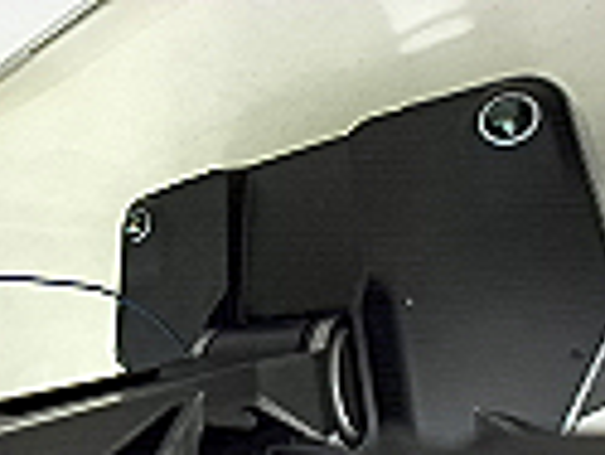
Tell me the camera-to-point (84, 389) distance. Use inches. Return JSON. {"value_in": 12.2}
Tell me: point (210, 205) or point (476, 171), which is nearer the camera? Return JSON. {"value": "point (476, 171)"}
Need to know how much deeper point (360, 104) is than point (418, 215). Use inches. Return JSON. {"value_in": 11.0}
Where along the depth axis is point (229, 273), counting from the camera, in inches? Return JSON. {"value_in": 23.7}
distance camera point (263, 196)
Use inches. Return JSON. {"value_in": 25.7}
